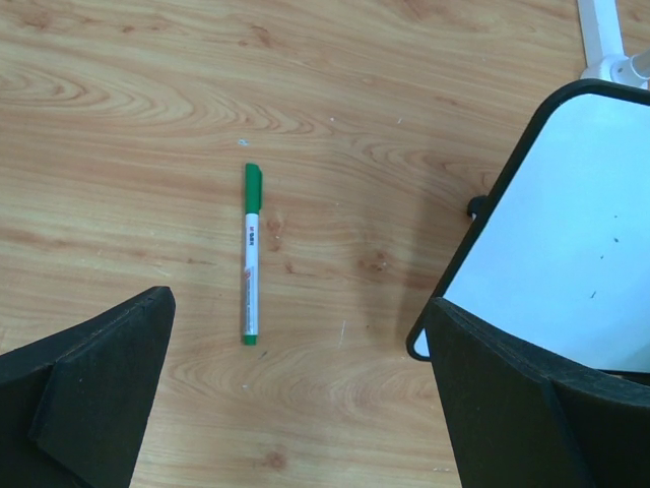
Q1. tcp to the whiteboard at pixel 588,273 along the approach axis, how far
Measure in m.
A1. 0.097 m.

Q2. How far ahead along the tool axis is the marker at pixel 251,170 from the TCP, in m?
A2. 0.190 m.

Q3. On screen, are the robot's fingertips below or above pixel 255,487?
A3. Above.

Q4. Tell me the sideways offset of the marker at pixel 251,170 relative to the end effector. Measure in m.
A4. Left by 0.041 m.

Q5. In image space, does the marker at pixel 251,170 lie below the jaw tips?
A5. No.

